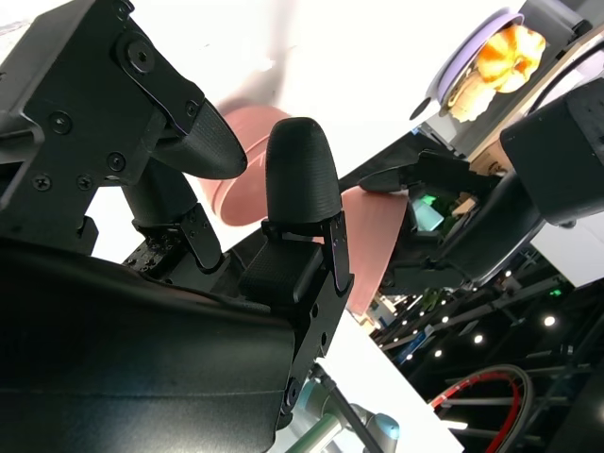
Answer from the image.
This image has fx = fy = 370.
I'd like the distance from the camera to the surface at (565, 329). In centimeters, please. Number only.
Answer: 407.5
Which is further off, the surface at (176, 25) or the surface at (381, 371)?
Answer: surface at (381, 371)
Give the depth of the surface at (374, 26) relative to the camera. In centimeters, please. Number only.
Answer: 39.6
In terms of depth, which comes first from the camera: the surface at (442, 41) or the surface at (452, 271)?
Answer: surface at (452, 271)
Could you tell me how far apart the surface at (374, 26) and the surface at (442, 41) really are in centimeters? Number only.
Answer: 23.5
